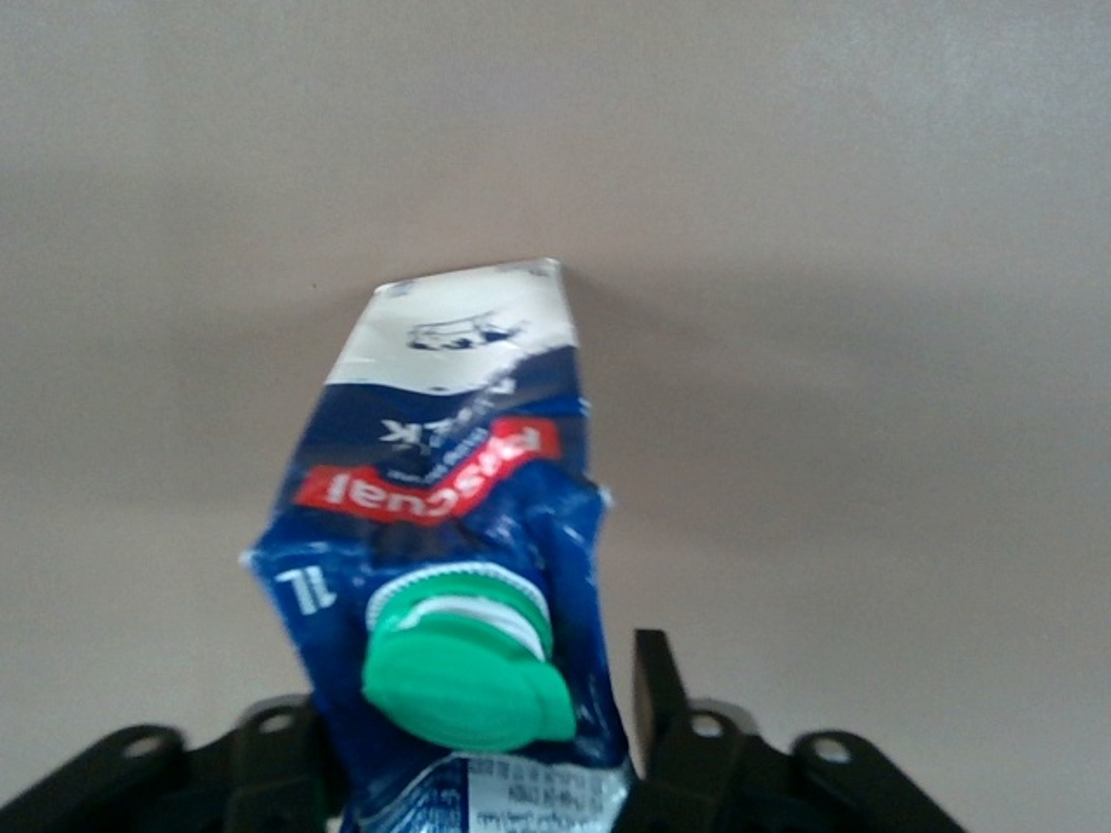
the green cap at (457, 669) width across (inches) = 1
